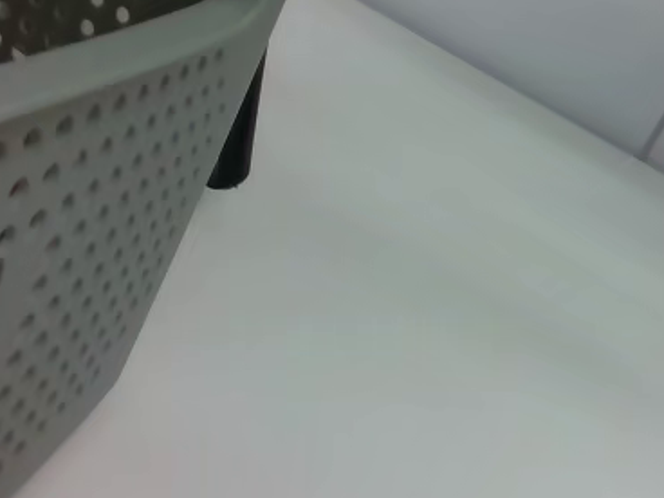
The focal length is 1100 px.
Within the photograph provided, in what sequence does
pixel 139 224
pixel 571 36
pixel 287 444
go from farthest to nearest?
pixel 571 36 → pixel 287 444 → pixel 139 224

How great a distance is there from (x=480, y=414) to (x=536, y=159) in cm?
34.6

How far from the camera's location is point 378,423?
0.419 metres

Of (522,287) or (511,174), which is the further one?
(511,174)

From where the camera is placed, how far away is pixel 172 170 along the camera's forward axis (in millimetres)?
285

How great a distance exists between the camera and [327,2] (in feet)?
2.844

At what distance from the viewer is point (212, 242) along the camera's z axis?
19.03 inches

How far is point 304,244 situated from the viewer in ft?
1.695

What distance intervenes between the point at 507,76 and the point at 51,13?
0.585m

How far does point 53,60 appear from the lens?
0.186 meters

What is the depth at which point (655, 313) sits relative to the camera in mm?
623

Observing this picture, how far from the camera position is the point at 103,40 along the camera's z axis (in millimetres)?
202

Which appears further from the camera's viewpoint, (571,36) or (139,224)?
(571,36)

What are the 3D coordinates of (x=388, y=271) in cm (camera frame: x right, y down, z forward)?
(2.7, 1.1, 52.9)

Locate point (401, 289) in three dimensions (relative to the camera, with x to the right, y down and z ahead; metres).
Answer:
(0.033, 0.019, 0.518)

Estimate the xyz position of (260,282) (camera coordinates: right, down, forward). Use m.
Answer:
(-0.031, 0.014, 0.472)

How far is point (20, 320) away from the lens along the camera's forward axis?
0.237 meters

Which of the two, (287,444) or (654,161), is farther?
(654,161)

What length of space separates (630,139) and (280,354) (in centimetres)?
53.3

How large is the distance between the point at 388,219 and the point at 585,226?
0.172 metres

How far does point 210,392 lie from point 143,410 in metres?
0.030

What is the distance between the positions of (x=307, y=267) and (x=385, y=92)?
0.276 metres

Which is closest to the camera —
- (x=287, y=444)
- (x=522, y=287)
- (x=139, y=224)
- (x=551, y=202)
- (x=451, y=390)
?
(x=139, y=224)
